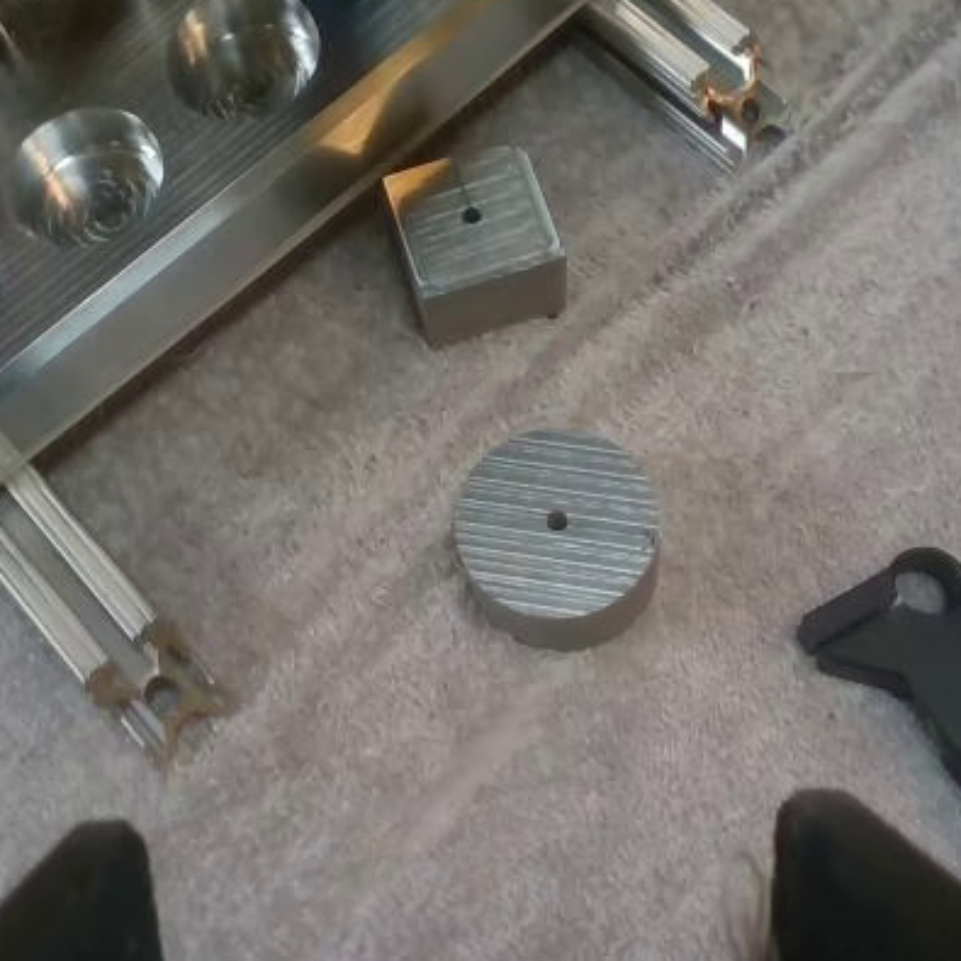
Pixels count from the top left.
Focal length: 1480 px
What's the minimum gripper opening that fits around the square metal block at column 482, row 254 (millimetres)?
39 mm
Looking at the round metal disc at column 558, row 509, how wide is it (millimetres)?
48 mm
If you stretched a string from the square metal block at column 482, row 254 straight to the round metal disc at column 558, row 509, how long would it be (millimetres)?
74 mm
